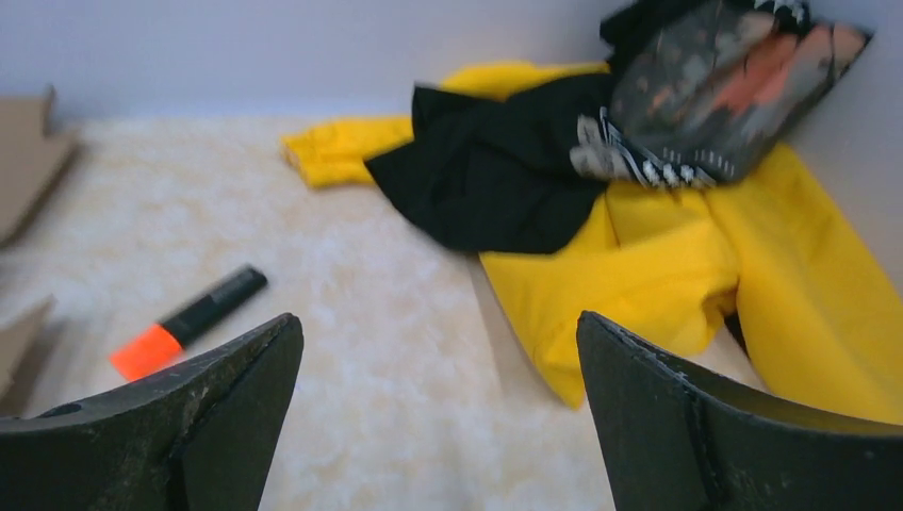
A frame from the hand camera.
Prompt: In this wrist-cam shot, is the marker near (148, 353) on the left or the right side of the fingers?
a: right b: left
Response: b

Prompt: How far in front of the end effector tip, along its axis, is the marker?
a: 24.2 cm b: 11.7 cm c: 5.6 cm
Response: c

